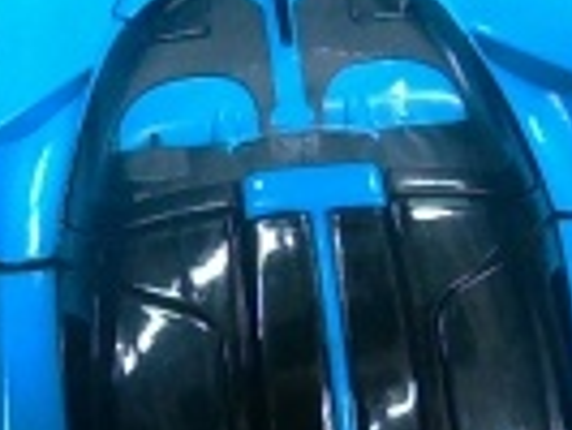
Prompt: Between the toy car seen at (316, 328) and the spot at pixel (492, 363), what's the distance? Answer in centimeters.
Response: Somewhere around 1.7 cm.

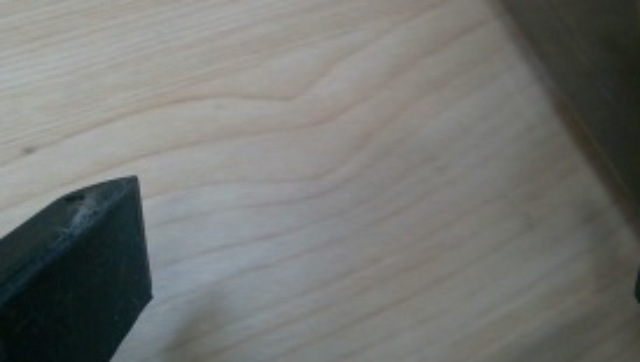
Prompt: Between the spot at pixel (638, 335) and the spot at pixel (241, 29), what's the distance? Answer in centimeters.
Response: Somewhere around 12.5 cm.

